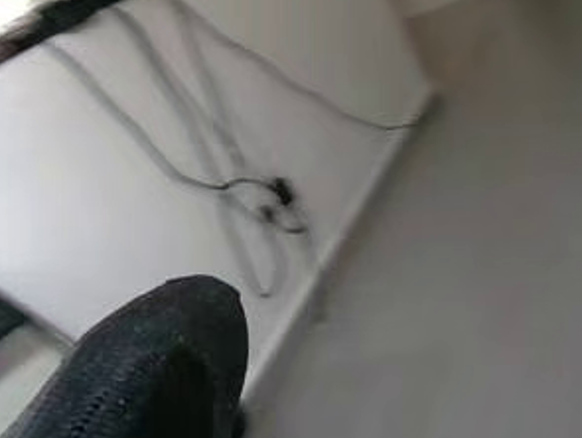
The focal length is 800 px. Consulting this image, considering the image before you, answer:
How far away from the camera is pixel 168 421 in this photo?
7.8 cm

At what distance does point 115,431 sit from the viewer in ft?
0.24

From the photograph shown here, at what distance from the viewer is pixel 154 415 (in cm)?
7.6

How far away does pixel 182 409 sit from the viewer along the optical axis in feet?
0.27

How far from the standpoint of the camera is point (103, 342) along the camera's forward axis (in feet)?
0.27

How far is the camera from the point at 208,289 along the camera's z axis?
0.326 ft
